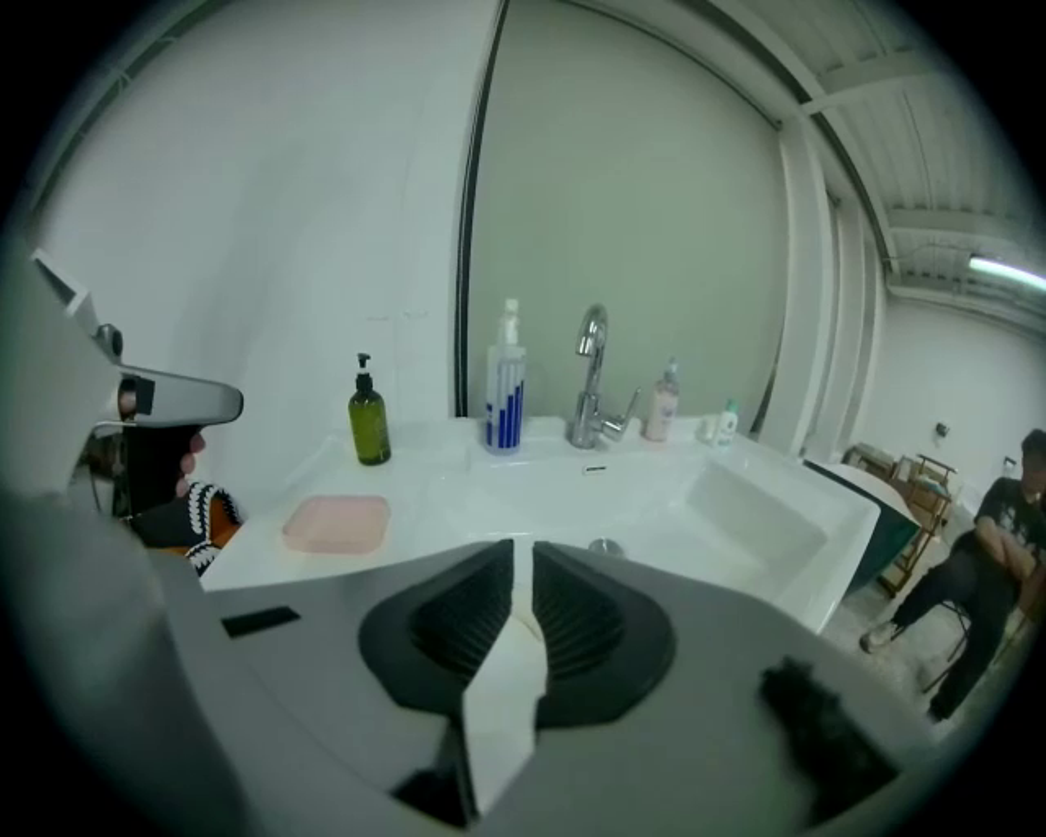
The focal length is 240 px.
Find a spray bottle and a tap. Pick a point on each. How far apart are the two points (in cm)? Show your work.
Spray bottle: at (507, 393), depth ≈ 37.9 cm
Tap: at (590, 380), depth ≈ 43.6 cm
Offset in the image plane ≈ 15.0 cm
Depth offset = 43.6 − 37.9 = 5.7 cm
Distance = √(offset in the image plane² + depth offset²) = √(15.0² + 5.7²) = 16.0 cm
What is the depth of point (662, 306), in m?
0.702
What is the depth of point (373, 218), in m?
0.318
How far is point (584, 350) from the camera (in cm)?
30.3
